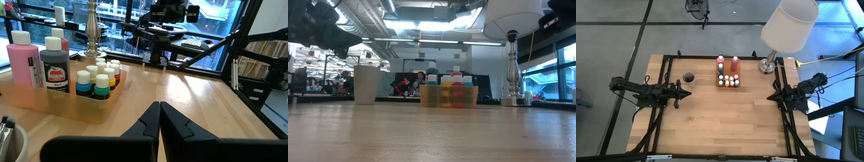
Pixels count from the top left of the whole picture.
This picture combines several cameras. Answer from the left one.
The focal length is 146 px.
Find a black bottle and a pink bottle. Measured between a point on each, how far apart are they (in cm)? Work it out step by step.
Black bottle: at (53, 65), depth ~ 28.3 cm
Pink bottle: at (20, 58), depth ~ 28.2 cm
Offset across the image ~ 6.6 cm
Depth offset = 28.3 - 28.2 = 0.1 cm
Straight-line distance = sqrt(offset across the image**2 + depth offset**2) = sqrt(6.6**2 + 0.1**2) = 6.6 cm
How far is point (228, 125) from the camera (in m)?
0.390
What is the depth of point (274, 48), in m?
3.120
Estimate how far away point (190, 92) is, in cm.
54.0
